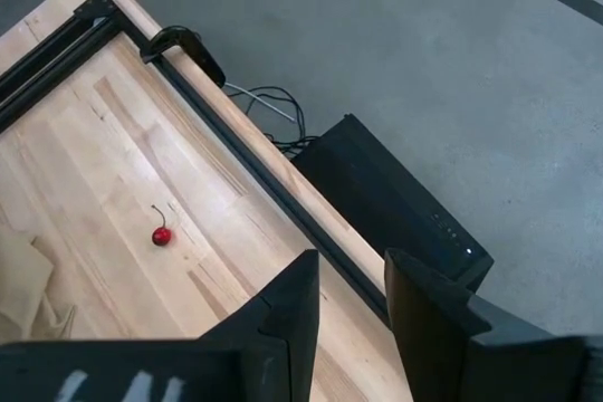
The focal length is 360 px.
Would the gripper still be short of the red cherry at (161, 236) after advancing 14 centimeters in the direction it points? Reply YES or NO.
YES

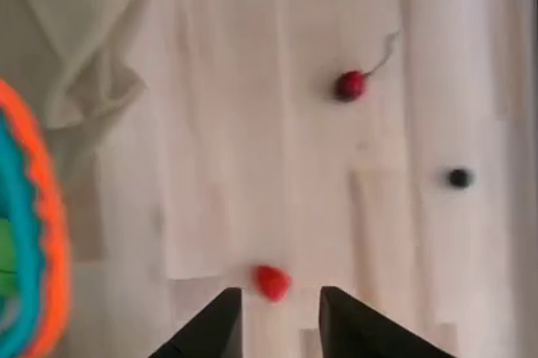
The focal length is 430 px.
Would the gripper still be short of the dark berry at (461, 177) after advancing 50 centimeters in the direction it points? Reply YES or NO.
NO

